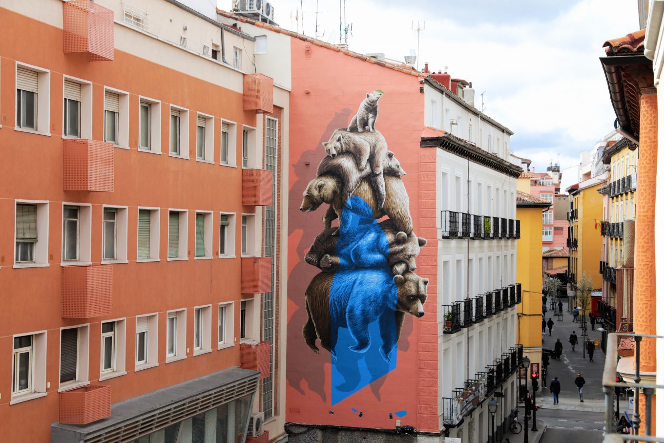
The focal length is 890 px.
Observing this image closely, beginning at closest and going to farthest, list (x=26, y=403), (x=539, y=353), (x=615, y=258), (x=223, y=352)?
(x=26, y=403) < (x=223, y=352) < (x=539, y=353) < (x=615, y=258)

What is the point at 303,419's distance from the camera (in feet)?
105

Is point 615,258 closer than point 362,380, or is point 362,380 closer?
point 362,380

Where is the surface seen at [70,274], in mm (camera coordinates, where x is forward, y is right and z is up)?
(19609, -5797, -1167)

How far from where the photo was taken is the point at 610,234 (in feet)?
231

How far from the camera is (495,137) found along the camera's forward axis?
45.2m

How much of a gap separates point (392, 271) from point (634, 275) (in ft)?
53.9

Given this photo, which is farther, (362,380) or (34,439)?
(362,380)

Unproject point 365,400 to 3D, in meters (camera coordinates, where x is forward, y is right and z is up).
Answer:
(31.44, 1.19, -6.34)

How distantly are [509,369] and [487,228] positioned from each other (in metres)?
8.85

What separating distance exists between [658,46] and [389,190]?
69.4ft

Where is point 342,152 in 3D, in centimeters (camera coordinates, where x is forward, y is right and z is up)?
(3145, 36, 246)

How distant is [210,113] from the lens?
86.2 feet

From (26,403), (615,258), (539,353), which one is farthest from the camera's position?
(615,258)

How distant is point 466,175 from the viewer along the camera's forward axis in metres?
36.3

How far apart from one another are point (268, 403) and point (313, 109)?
34.7 ft

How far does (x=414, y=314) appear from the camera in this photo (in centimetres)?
3138

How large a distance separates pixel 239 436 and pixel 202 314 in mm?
4155

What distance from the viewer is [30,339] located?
19016mm

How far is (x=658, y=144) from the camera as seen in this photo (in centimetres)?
1136

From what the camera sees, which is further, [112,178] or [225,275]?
[225,275]

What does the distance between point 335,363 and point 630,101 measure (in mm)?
17909

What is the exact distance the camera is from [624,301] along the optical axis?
17766 mm
